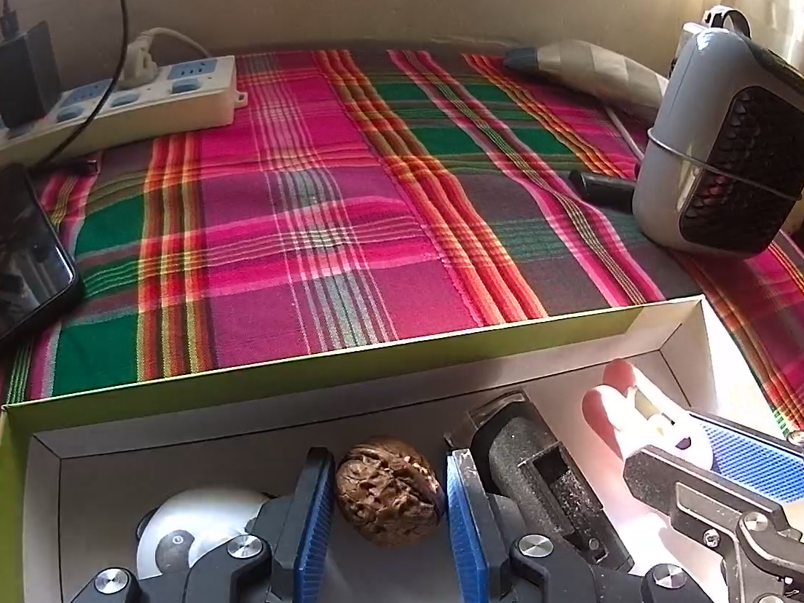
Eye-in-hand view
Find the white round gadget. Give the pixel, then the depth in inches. [199, 526], 3.6 in
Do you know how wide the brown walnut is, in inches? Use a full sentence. The brown walnut measures 1.0 in across.
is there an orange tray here no
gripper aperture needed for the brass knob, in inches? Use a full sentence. This image doesn't seem to have a brass knob in it.
